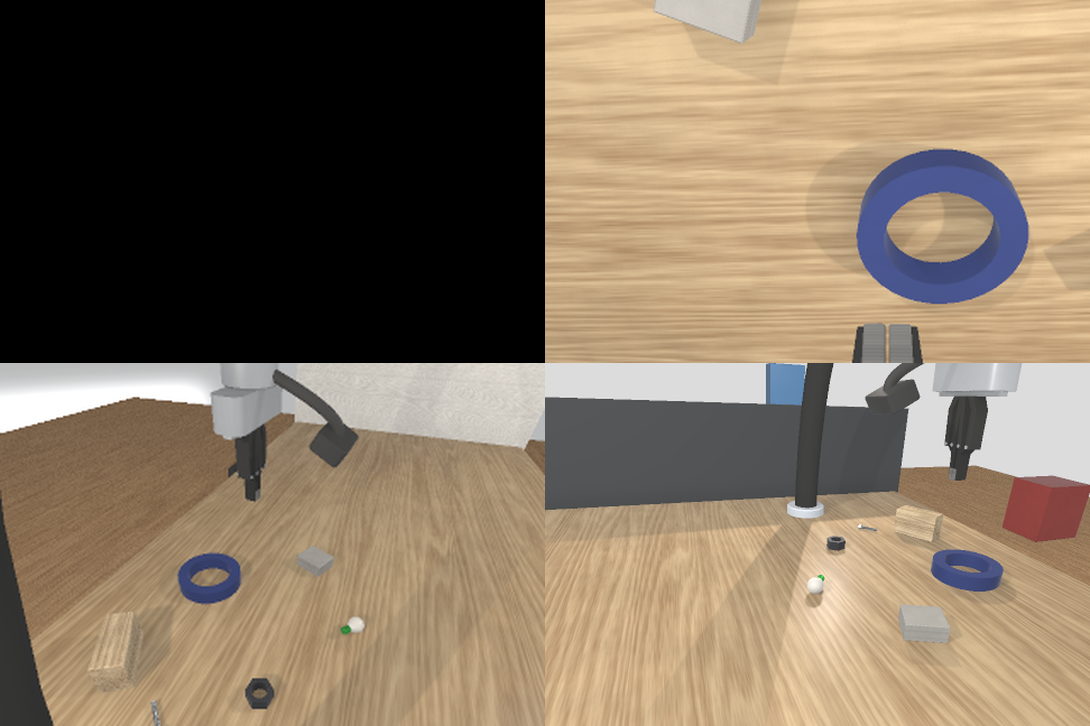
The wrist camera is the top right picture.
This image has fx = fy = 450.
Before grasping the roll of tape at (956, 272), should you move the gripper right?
Yes.
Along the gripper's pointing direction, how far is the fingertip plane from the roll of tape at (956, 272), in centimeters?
16.2 cm.
